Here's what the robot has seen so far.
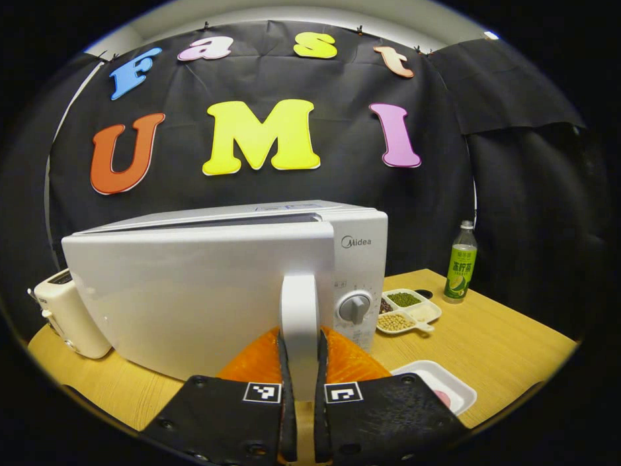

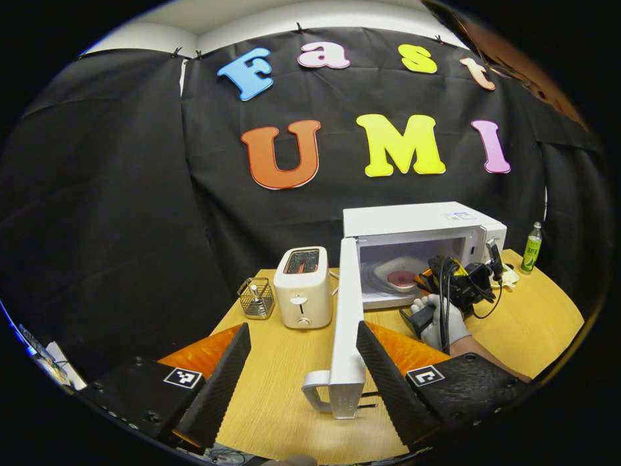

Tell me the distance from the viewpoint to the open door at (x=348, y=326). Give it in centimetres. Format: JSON {"result_cm": 17.9}
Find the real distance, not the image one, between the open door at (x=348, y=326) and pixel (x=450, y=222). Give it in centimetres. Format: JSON {"result_cm": 39.2}
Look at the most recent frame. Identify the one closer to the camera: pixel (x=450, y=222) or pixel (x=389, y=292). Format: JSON {"result": "pixel (x=450, y=222)"}
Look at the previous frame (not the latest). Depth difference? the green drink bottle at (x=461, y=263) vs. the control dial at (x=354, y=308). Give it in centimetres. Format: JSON {"result_cm": 14.6}
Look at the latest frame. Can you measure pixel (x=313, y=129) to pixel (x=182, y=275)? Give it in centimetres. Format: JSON {"result_cm": 78.9}
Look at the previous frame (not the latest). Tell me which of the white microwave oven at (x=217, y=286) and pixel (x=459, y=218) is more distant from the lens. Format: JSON {"result": "pixel (x=459, y=218)"}
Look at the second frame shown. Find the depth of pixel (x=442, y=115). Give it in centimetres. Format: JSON {"result_cm": 63.4}
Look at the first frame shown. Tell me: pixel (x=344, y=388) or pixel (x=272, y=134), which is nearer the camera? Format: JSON {"result": "pixel (x=344, y=388)"}
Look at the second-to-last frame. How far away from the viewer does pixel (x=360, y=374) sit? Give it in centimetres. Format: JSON {"result_cm": 7.2}
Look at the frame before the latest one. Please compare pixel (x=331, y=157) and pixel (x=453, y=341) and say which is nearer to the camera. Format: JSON {"result": "pixel (x=453, y=341)"}
